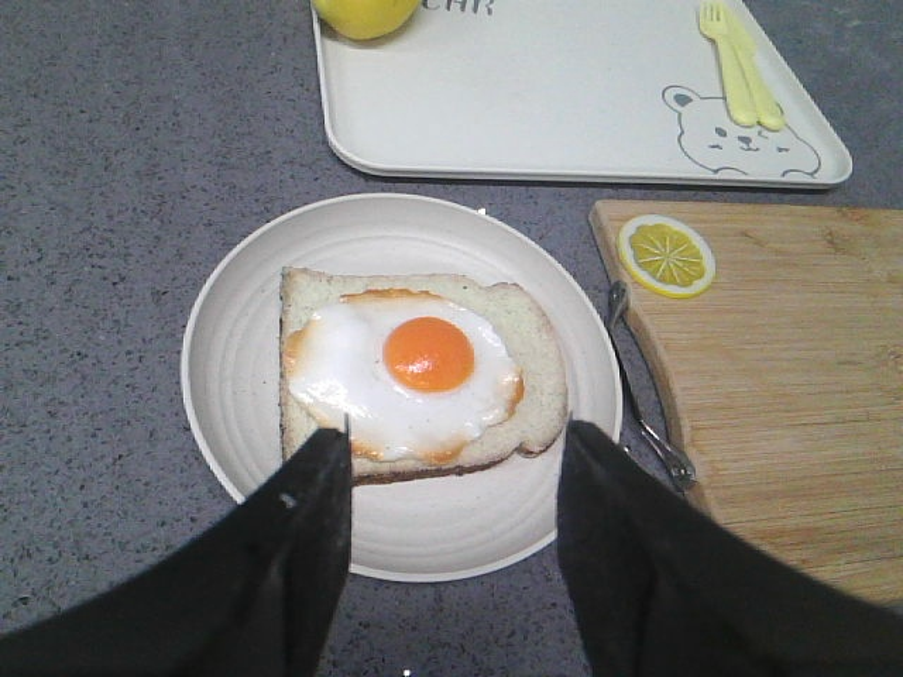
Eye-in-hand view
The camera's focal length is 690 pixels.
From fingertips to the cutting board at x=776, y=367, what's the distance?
309 mm
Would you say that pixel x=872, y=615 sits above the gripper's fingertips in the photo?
No
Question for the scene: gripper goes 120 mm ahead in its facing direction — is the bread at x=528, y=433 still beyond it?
Yes
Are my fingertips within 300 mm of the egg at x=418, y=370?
Yes
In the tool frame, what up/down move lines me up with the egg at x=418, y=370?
Down: 62 mm
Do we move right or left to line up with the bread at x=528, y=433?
Right
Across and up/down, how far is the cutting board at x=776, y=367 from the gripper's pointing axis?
Right: 176 mm; down: 87 mm
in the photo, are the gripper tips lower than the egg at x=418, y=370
Yes
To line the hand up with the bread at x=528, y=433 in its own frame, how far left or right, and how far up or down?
Right: 37 mm; down: 91 mm
